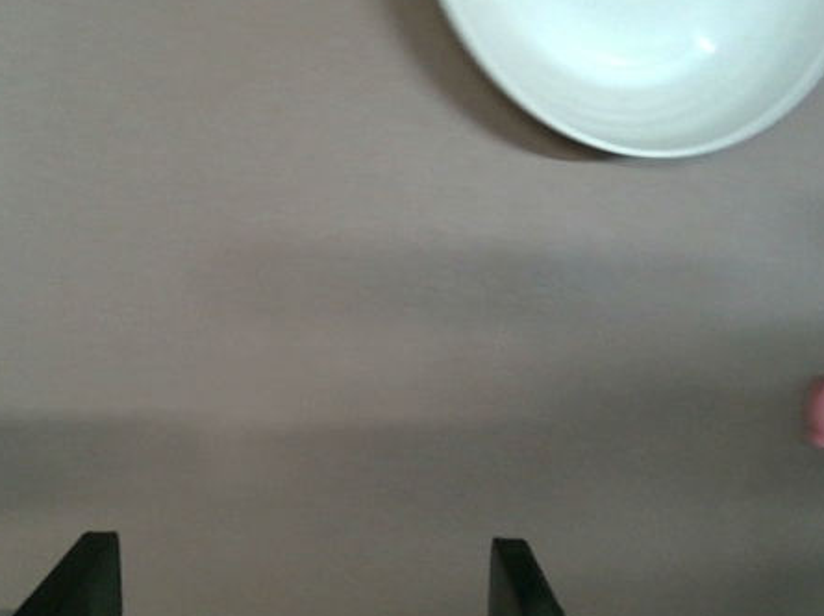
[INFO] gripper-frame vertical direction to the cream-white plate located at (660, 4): up
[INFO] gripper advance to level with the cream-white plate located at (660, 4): 149mm
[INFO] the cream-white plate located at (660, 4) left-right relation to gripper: right
